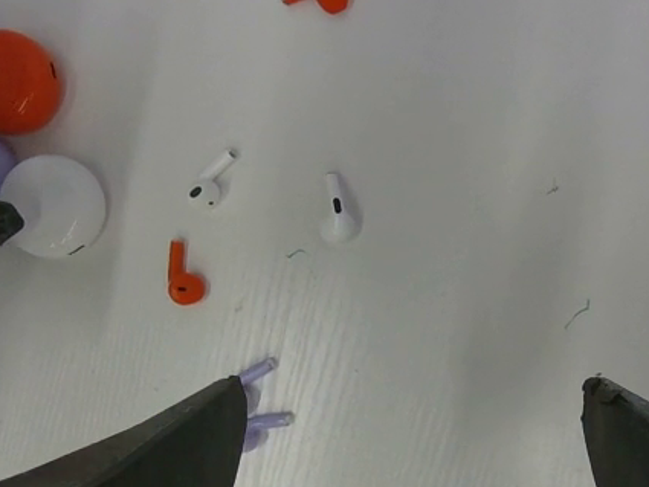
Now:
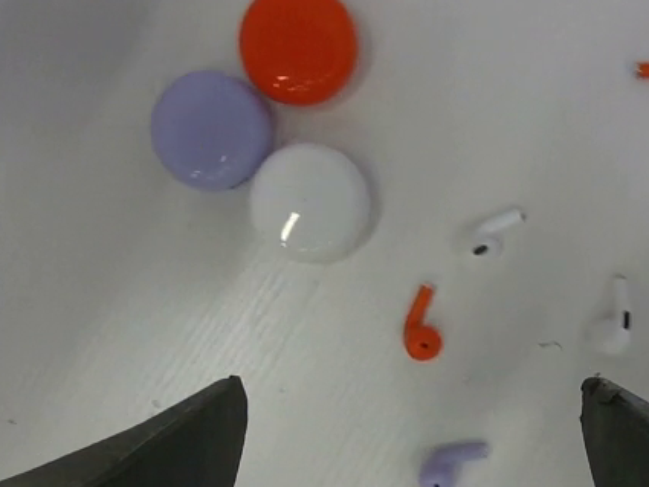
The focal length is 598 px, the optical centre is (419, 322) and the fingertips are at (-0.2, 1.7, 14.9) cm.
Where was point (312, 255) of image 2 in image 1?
[63, 248]
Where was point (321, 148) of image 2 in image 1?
[48, 159]
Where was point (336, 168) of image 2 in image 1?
[63, 170]
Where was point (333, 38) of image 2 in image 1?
[25, 66]
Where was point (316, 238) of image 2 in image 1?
[59, 231]
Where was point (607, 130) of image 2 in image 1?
[279, 58]
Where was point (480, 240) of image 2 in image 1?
[194, 184]
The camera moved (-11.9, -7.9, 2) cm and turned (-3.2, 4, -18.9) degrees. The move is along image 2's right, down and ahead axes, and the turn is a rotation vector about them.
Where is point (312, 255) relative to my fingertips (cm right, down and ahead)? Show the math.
Match in image 1: (63, 248)
Lens distortion: small
Without the rotation = (63, 248) rotated by (3.2, -4, 18.9) degrees = (51, 85)
Parallax in x = 51 - 312 = -261 px
Pixels from centre = 51 - 419 = -368 px
Depth = (focal length × move right - pixels from centre × move ahead) / parallax = (598 × (-11.9) - (-368) × 2) / (-261) = (-7116.2 - (-736)) / (-261) = -6380.2 / (-261) = 24.4 cm
Right of the camera = (x - centre x) × depth / focal length = (312 - 419) × 24.4 / 598 = -4.4 cm
Down from the camera = (y - centre y) × depth / focal length = (255 - 322) × 24.4 / 598 = -2.7 cm
Offset = (right, down, depth) - fingertips = (-4.4, -2.7, 24.4) - (-0.2, 1.7, 14.9) = (-4.2, -4.4, 9.5) cm
Would closing now pinch that exact spot? no
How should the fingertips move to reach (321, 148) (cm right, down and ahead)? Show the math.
Match in image 1: (48, 159)
Lens distortion: small
Without the rotation = (48, 159) rotated by (3.2, -4, 18.9) degrees = (64, -12)
Parallax in x = 64 - 321 = -257 px
Pixels from centre = 64 - 419 = -355 px
Depth = (focal length × move right - pixels from centre × move ahead) / parallax = (598 × (-11.9) - (-355) × 2) / (-257) = (-7116.2 - (-710)) / (-257) = -6406.2 / (-257) = 24.9 cm
Right of the camera = (x - centre x) × depth / focal length = (321 - 419) × 24.9 / 598 = -4.1 cm
Down from the camera = (y - centre y) × depth / focal length = (148 - 322) × 24.9 / 598 = -7.2 cm
Offset = (right, down, depth) - fingertips = (-4.1, -7.2, 24.9) - (-0.2, 1.7, 14.9) = (-3.9, -8.9, 10.0) cm
Would closing now pinch that exact spot? no
